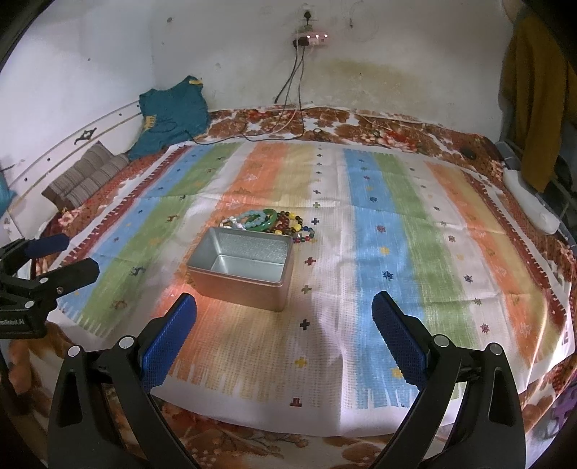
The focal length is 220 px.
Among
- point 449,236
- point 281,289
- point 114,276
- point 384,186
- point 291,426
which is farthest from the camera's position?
point 384,186

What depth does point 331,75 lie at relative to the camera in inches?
34.51

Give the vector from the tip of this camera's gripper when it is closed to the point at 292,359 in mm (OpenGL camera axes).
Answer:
(5, -119, -119)

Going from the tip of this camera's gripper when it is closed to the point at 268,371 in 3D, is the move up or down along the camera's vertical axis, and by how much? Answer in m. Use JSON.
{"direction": "down", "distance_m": 0.130}

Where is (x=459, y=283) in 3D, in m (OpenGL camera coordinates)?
(0.332, -0.091, -0.326)

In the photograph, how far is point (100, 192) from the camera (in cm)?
59.5

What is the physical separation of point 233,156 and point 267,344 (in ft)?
2.07

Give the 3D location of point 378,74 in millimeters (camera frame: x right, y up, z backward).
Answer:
(444, 796, -810)

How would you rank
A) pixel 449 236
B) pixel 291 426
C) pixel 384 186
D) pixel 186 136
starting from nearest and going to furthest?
pixel 291 426, pixel 449 236, pixel 384 186, pixel 186 136

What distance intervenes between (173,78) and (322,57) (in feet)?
2.93

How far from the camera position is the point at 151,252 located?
1.279 feet

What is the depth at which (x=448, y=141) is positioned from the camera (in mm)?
807

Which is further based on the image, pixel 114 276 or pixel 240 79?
pixel 240 79

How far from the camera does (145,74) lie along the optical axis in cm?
87.3

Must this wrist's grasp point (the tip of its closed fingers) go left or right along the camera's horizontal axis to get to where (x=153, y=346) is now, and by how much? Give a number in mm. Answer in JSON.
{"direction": "left", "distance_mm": 52}

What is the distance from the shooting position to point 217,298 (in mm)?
324

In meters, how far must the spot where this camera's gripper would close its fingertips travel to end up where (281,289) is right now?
0.15

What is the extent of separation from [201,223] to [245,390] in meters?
0.35

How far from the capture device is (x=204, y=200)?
20.27 inches

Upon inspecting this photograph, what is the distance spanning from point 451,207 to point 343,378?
0.55 meters

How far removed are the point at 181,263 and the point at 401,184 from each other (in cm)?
60.5

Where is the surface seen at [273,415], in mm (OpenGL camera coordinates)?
(-16, -202, -188)

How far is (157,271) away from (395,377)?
0.42 meters

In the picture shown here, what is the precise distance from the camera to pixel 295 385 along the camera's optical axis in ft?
0.72

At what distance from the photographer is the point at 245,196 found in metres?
0.53

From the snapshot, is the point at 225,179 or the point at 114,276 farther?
the point at 225,179

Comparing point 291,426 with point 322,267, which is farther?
point 322,267
